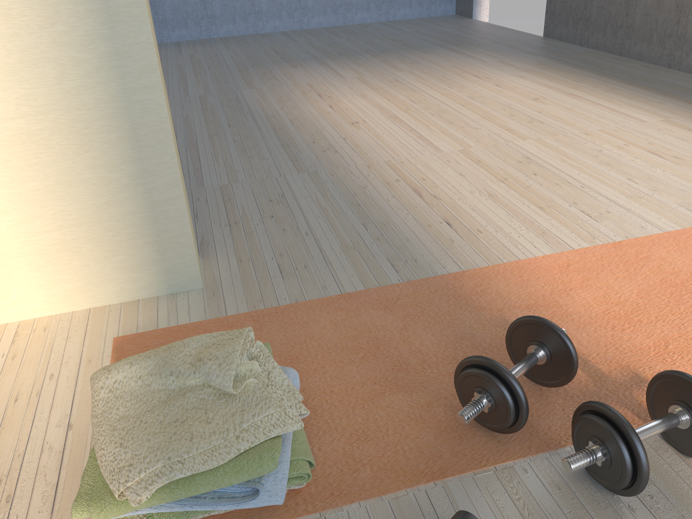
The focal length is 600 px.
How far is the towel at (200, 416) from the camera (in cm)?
117.4
